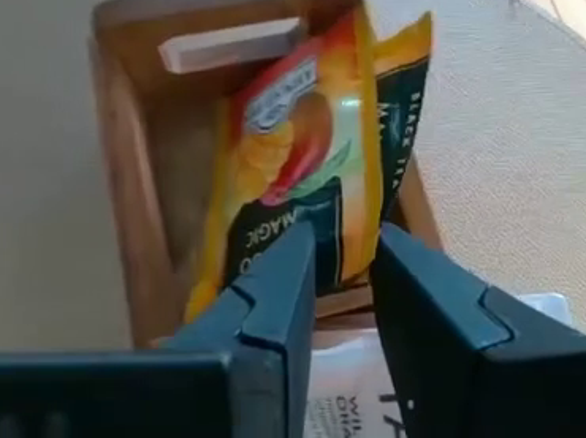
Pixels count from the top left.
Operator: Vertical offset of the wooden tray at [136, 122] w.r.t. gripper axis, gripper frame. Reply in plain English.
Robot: Move 1.5 cm up.
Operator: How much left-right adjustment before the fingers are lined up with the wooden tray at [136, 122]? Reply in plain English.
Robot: 5.4 cm to the left to line up with the wooden tray at [136, 122].
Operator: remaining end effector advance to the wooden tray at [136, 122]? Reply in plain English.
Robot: 3.7 cm more.
